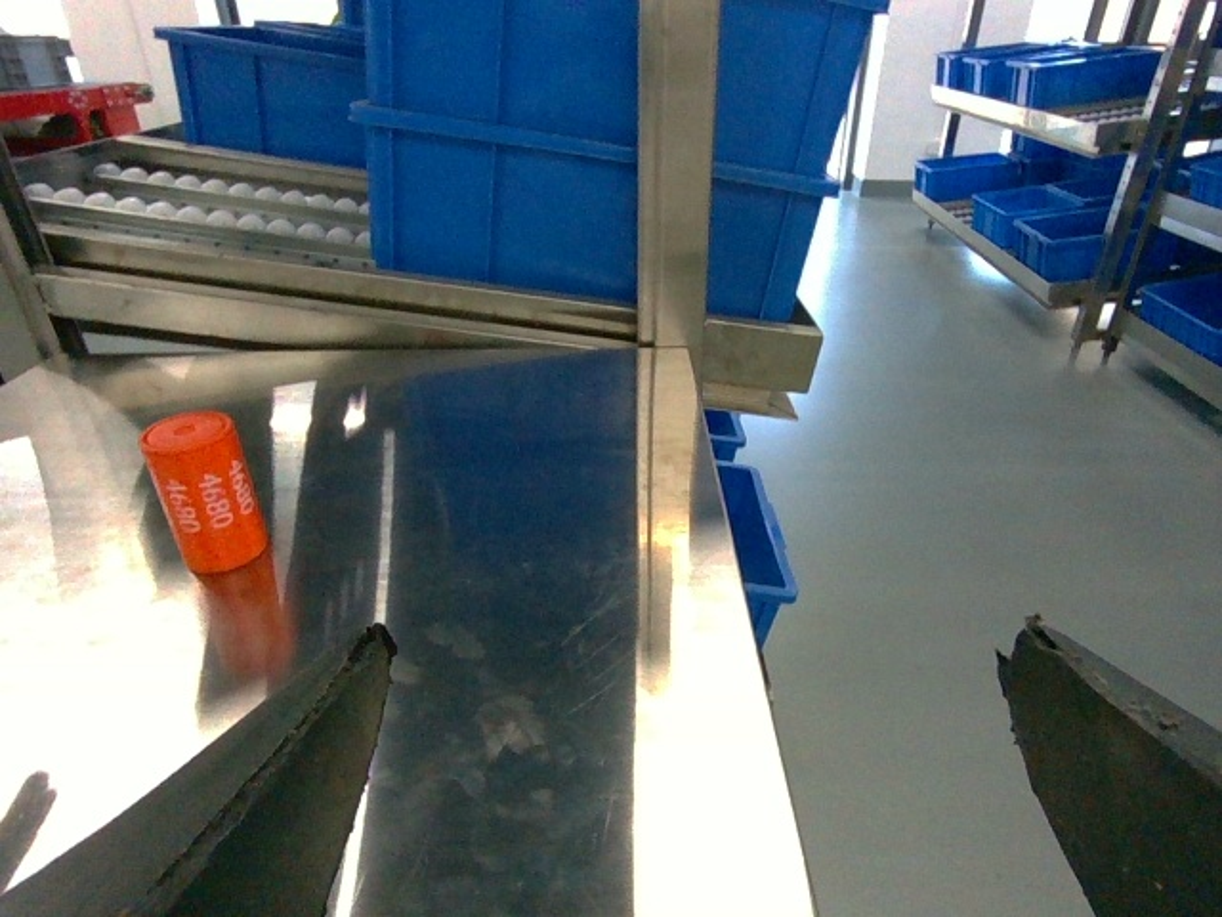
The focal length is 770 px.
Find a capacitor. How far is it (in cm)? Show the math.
Position in the image: (207, 495)
Edge pixels: (180, 413), (232, 569)
Apparent size = sqrt((232 - 180)^2 + (569 - 413)^2) = 164 px
Actual size ≈ 9.3 cm
Distance from the camera = focal length * actual size / apparent size = 770 * 9.3 / 164 = 43.7 cm
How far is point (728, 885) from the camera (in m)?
0.285
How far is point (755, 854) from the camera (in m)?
0.296
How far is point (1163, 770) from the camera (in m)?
0.071
